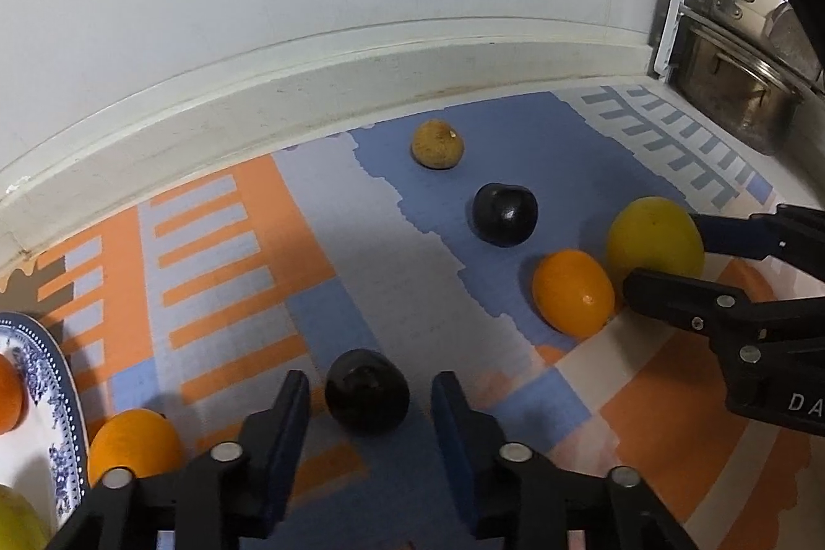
- Jaw opening for the dark plum?
- about 28 mm
- Find the depth of the dark plum.
- about 106 mm
- Which has the larger depth value, the patterned mat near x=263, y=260 or the raised white ledge?
- the raised white ledge
- Please estimate how far the raised white ledge near x=250, y=93 lies from the blue-patterned plate near x=64, y=421.
- about 203 mm
